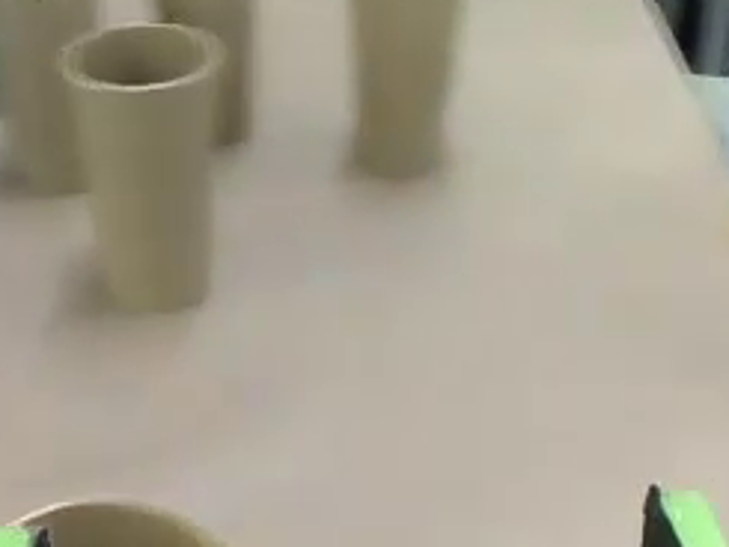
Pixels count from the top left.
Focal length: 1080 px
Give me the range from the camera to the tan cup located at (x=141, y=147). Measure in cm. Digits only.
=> 58.1
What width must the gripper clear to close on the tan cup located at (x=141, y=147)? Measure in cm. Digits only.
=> 7.1
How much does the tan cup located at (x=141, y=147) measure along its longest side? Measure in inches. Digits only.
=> 6.8
